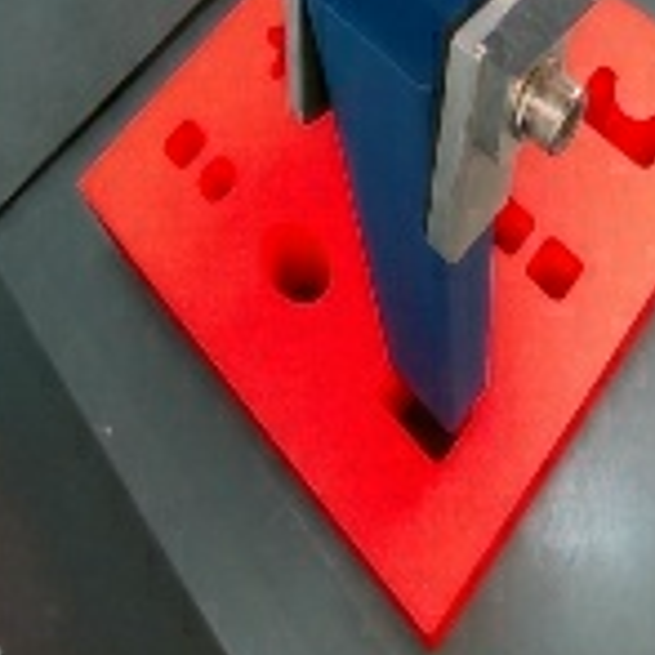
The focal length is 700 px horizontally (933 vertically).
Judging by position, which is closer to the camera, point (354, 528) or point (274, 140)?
point (354, 528)

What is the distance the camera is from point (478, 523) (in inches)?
10.29

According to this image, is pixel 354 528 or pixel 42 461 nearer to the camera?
pixel 354 528

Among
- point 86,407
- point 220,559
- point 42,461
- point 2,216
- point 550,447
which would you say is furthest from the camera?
point 2,216

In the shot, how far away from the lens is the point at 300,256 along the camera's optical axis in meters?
0.333

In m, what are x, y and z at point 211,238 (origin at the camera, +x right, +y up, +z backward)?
(-0.052, 0.031, -0.318)

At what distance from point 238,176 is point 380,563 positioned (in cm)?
14.9

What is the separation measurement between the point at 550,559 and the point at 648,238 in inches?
4.33

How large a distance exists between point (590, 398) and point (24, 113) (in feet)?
1.059

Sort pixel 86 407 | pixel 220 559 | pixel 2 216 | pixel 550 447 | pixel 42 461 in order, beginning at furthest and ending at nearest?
1. pixel 2 216
2. pixel 86 407
3. pixel 220 559
4. pixel 42 461
5. pixel 550 447

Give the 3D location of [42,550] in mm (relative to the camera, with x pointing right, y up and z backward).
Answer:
(-105, -61, -262)

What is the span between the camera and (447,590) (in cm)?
25.6

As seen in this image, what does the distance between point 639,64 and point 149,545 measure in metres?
0.279

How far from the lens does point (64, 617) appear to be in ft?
0.813

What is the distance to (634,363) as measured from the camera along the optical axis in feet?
1.049

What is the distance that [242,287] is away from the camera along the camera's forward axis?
30.8 centimetres

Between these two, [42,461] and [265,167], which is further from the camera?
[265,167]

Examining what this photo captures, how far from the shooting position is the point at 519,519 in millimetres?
290

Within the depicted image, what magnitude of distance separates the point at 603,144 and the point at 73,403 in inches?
10.69

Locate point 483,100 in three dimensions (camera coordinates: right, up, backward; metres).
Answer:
(0.026, 0.029, -0.116)

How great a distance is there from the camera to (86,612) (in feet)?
0.850

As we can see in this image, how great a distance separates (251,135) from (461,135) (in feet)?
0.737

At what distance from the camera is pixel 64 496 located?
0.976ft
